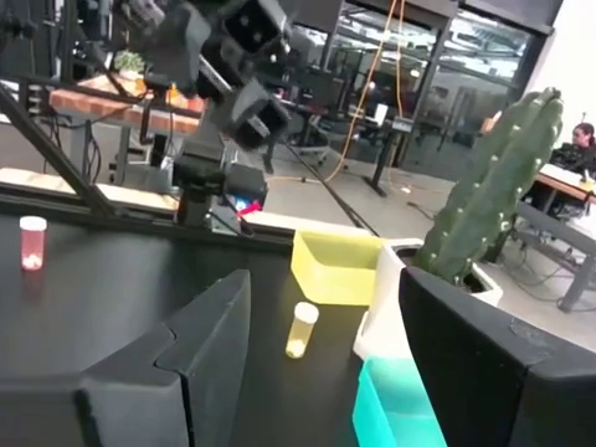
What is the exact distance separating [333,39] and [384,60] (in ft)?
2.045

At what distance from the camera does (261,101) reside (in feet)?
1.266

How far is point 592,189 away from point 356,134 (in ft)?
7.907

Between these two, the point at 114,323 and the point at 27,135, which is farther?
the point at 27,135

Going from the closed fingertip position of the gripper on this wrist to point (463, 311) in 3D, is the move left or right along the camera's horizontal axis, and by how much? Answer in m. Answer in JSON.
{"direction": "right", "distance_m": 0.023}

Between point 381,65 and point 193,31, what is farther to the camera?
point 381,65

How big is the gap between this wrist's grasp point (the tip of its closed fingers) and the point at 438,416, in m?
0.039

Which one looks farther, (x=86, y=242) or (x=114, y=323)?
(x=86, y=242)

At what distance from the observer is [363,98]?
4.375 m

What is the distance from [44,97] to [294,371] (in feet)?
5.130

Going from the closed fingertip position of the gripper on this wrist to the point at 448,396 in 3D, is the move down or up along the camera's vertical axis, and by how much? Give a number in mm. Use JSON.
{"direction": "down", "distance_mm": 17}

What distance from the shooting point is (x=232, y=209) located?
28.41 inches

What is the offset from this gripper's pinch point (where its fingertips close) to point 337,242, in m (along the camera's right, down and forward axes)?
(0.055, 0.014, 0.562)

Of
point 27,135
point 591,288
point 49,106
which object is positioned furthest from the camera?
point 591,288

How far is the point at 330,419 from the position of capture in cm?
39.7

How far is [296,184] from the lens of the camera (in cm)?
387.2

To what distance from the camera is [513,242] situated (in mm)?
3469

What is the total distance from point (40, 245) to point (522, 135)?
0.545 m

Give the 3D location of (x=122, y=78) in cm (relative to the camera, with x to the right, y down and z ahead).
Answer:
(-83.9, -69.1, 191.2)

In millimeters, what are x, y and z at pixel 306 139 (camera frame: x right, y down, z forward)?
(92, -973, 4702)

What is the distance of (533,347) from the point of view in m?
0.064

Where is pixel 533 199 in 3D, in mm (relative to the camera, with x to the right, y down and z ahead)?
(1985, -204, 3406)

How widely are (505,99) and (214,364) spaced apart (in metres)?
5.547

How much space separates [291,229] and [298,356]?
1.110 feet

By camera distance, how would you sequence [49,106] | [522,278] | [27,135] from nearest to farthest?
[27,135]
[49,106]
[522,278]

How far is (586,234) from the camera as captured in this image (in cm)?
278.6

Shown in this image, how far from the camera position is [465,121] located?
4822 mm
